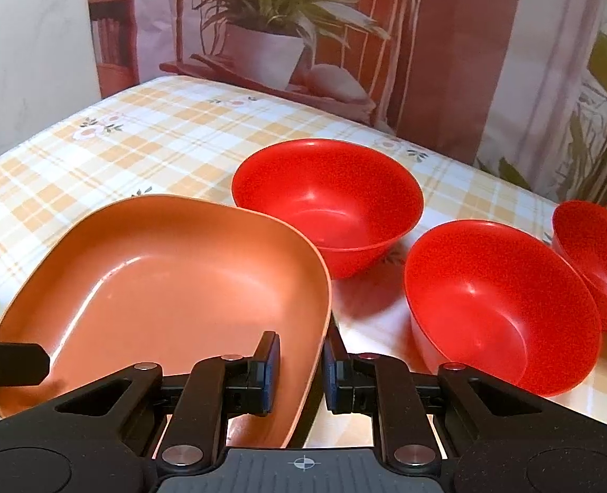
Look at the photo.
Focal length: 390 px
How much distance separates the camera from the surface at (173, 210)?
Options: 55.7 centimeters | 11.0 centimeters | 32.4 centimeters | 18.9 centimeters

18.9 centimeters

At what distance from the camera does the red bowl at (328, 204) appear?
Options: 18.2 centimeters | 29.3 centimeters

29.3 centimeters

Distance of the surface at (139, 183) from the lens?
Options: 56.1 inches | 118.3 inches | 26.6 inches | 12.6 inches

12.6 inches

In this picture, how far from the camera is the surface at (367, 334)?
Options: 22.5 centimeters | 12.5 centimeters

22.5 centimeters

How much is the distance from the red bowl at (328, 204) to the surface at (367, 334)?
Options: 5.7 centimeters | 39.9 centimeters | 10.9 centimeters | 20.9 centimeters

10.9 centimeters

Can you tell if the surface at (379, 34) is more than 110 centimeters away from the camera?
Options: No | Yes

No

